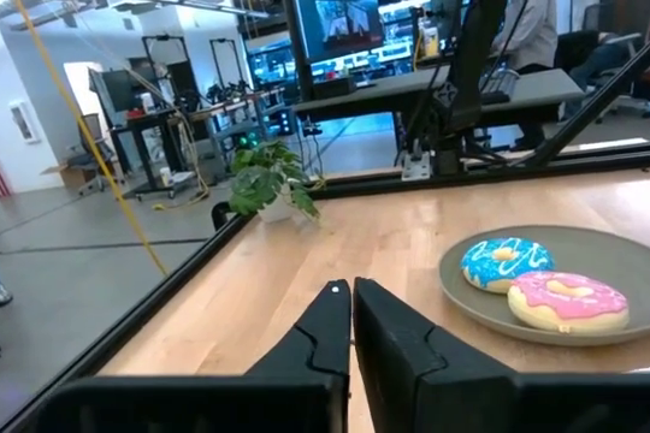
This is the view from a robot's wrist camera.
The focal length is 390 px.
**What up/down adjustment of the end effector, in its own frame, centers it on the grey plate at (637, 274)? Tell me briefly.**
Shift 11.3 centimetres down.

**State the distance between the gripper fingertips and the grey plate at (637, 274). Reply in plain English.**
Straight-line range from the fingertips to the grey plate at (637, 274): 38.1 centimetres.

